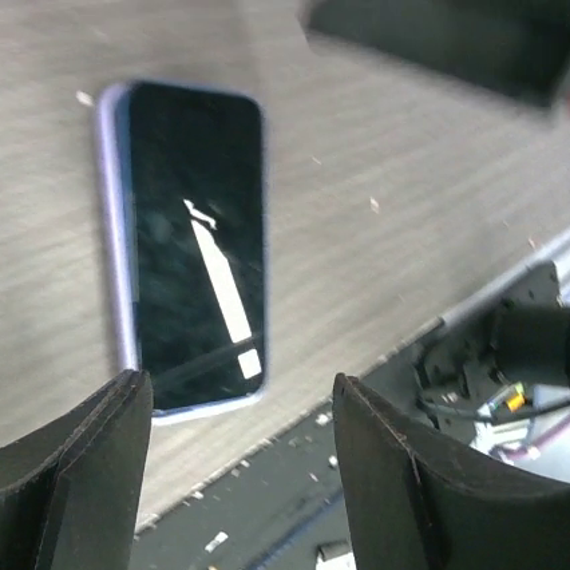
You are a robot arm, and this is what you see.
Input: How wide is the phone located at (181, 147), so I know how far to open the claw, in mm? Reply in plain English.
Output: The estimated width of the phone located at (181, 147) is 76 millimeters.
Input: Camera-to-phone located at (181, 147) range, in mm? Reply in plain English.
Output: The estimated depth of the phone located at (181, 147) from the camera is 238 millimeters.
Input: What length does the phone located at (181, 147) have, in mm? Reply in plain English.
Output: At full length, the phone located at (181, 147) measures close to 152 millimeters.
